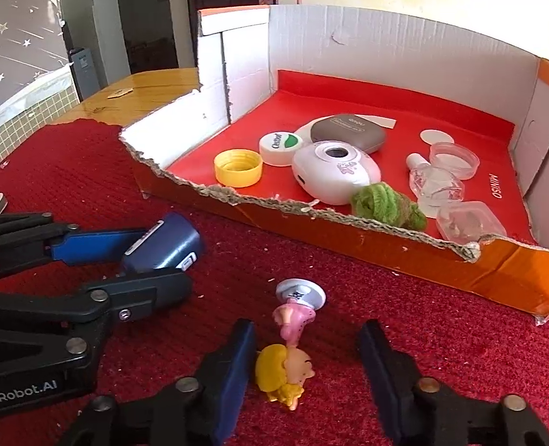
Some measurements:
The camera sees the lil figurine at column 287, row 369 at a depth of 92 mm.
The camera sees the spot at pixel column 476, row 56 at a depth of 194 mm.
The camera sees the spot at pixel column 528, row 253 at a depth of 75 mm.
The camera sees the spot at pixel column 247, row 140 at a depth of 238 mm.
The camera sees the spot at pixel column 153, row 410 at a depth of 60 mm.
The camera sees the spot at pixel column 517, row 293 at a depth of 98 mm.
